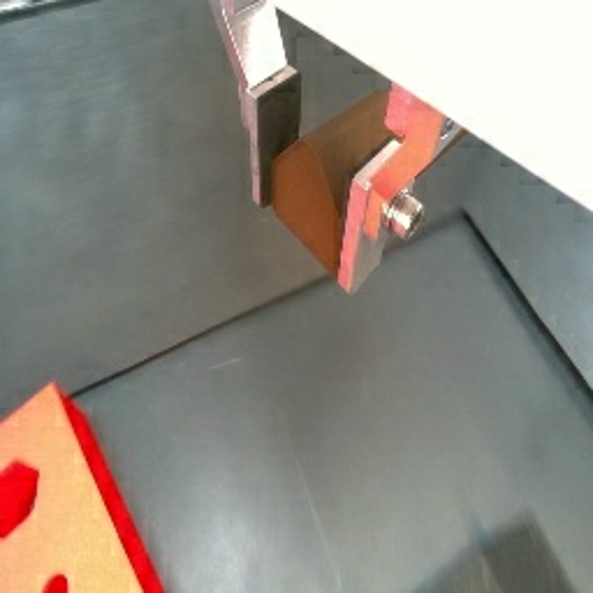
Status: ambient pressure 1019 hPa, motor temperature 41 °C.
Checking: how far is the spot at <420, 281> from my camera right now? Answer: About 36.2cm from the camera.
the spot at <427, 325> vs the spot at <59, 501>, which is further away Answer: That's the spot at <427, 325>.
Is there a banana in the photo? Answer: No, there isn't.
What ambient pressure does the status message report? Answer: 1019 hPa
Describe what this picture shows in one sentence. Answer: A gripper with metal fingers holds a brown block above a dark grey surface, with part of a red and orange board with holes at the lower left.
What distance separates the spot at <425, 522> from the camera? Answer: Its depth is about 27.2cm.
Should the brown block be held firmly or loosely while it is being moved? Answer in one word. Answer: Firmly
quick check: the spot at <448, 455> or the brown block located at <323, 186> closer to cam? Answer: The brown block located at <323, 186> sits closer.
